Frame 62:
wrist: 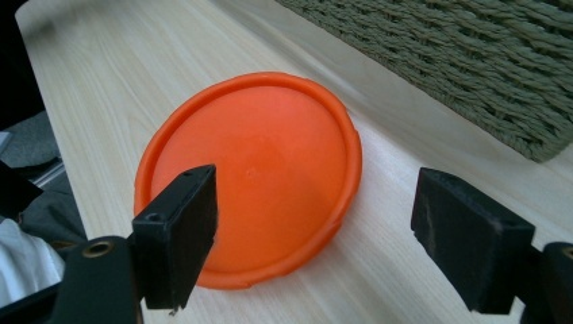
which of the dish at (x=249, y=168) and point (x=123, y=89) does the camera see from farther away Comparing the dish at (x=249, y=168) with point (x=123, y=89), the object at greater depth is point (x=123, y=89).
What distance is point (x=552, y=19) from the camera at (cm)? The depth of point (x=552, y=19) is 11 centimetres.
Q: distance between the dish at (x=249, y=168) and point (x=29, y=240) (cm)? In the real scene, the dish at (x=249, y=168) and point (x=29, y=240) are separated by 28 centimetres, point to point.
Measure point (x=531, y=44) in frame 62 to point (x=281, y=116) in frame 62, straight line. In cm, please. The direct distance between point (x=531, y=44) in frame 62 and point (x=281, y=116) in frame 62 works out to 14 centimetres.
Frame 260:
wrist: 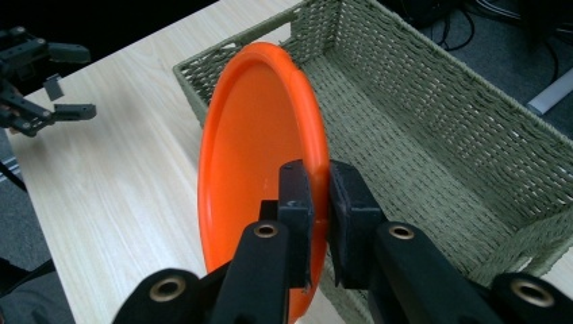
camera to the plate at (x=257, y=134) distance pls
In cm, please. The plate at (x=257, y=134) is at a depth of 20 centimetres.
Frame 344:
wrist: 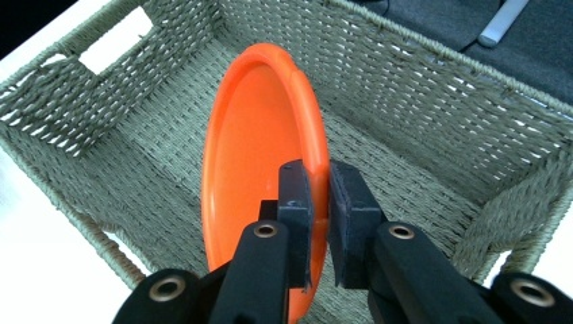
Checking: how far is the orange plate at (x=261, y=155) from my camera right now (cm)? The orange plate at (x=261, y=155) lies at roughly 19 centimetres from the camera.
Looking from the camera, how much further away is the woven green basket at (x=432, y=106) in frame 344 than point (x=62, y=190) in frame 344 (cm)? The woven green basket at (x=432, y=106) in frame 344 is farther from the camera than point (x=62, y=190) in frame 344 by 4 centimetres.
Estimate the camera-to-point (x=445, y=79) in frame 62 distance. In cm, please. Seen from the camera, point (x=445, y=79) in frame 62 lies at a depth of 18 centimetres.
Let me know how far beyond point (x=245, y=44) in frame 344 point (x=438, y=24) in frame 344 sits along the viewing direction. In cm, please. The depth of point (x=438, y=24) in frame 344 exceeds that of point (x=245, y=44) in frame 344 by 98 centimetres.
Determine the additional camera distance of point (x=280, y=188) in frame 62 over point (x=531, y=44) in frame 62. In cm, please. The depth of point (x=280, y=188) in frame 62 exceeds that of point (x=531, y=44) in frame 62 by 6 centimetres.
